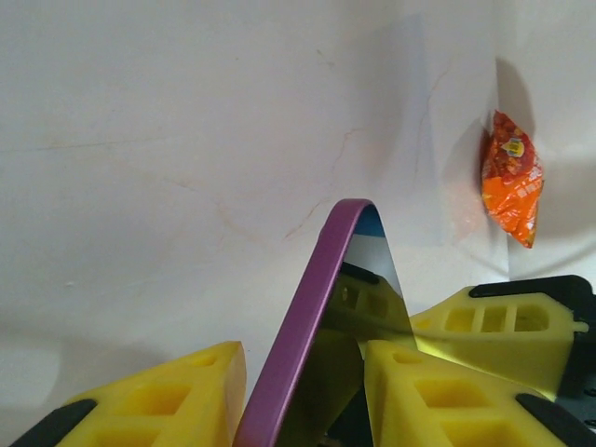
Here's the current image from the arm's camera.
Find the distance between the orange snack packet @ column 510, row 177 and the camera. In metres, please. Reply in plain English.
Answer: Measured from the camera, the orange snack packet @ column 510, row 177 is 0.419 m away.
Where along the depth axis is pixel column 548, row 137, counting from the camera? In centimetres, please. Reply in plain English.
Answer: Seen from the camera, pixel column 548, row 137 lies at a depth of 54.5 cm.
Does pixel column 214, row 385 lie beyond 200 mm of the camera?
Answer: No
